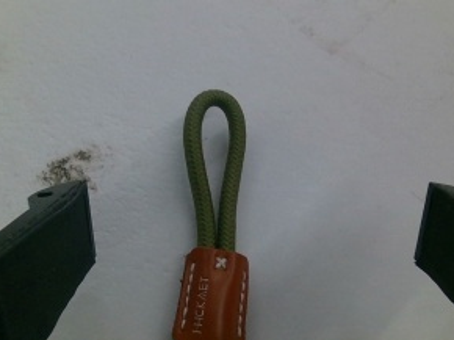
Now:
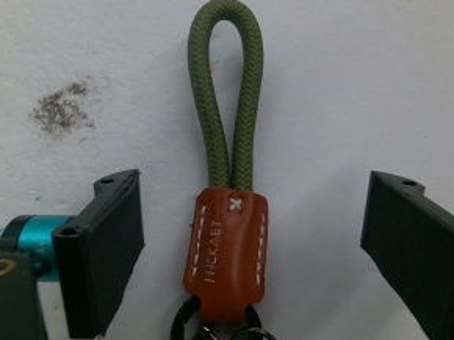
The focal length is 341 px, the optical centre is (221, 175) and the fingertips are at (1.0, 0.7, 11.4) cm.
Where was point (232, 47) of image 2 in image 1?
[220, 127]
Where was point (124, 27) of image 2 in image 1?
[128, 105]
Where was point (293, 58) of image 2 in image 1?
[271, 139]
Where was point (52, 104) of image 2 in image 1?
[59, 168]
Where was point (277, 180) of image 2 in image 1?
[257, 242]
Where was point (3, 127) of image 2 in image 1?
[12, 187]
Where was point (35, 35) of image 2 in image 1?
[48, 107]
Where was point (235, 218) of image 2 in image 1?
[220, 275]
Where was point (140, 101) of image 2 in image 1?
[138, 168]
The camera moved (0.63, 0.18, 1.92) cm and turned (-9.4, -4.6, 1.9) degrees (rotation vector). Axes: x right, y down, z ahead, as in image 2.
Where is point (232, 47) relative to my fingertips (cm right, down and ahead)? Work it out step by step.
Match in image 1: (220, 127)
Lens distortion: small
Without the rotation = (220, 127) rotated by (9.4, 4.6, -1.9) degrees = (245, 67)
Shift in y = 67 - 47 = 20 px
Pixels from centre = 67 - 175 = -108 px
Depth = (focal length * move down - pixels from centre * move ahead) / shift = (341 * 0.18 - (-108) * 1.92) / 20 = (61.38 - (-207.36)) / 20 = 268.74 / 20 = 13.4 cm
Right of the camera = (x - centre x) * depth / focal length = (232 - 221) * 13.4 / 341 = 0.4 cm
Down from the camera = (y - centre y) * depth / focal length = (47 - 175) * 13.4 / 341 = -5.0 cm
Offset = (right, down, depth) - fingertips = (0.4, -5.0, 13.4) - (1.0, 0.7, 11.4) = (-0.6, -5.7, 2.0) cm
Would closing now pinch that exact spot? no
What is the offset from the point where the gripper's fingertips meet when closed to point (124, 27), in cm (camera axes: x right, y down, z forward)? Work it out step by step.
Match in image 1: (128, 105)
Lens distortion: small
Without the rotation = (128, 105) rotated by (9.4, 4.6, -1.9) degrees = (150, 49)
Shift in x = 150 - 124 = 26 px
Pixels from centre = 150 - 221 = -71 px
Depth = (focal length * move right - pixels from centre * move ahead) / shift = (341 * 0.63 - (-71) * 1.92) / 26 = (214.83 - (-136.32)) / 26 = 351.15 / 26 = 13.5 cm
Right of the camera = (x - centre x) * depth / focal length = (124 - 221) * 13.5 / 341 = -3.8 cm
Down from the camera = (y - centre y) * depth / focal length = (27 - 175) * 13.5 / 341 = -5.9 cm
Offset = (right, down, depth) - fingertips = (-3.8, -5.9, 13.5) - (1.0, 0.7, 11.4) = (-4.8, -6.6, 2.1) cm
Would closing now pinch that exact spot? no
